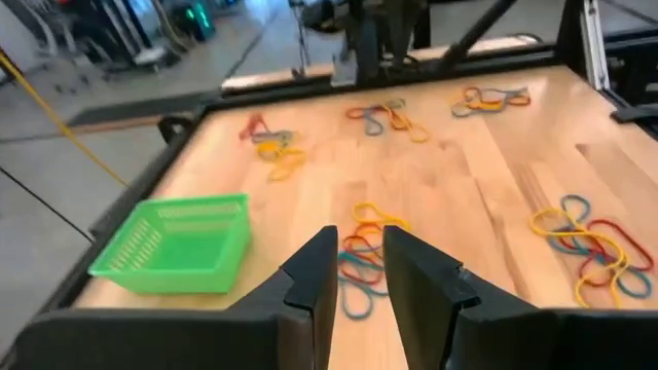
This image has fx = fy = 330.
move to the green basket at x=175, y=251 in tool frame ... 21.2 cm left, 16.6 cm down and 27.6 cm forward
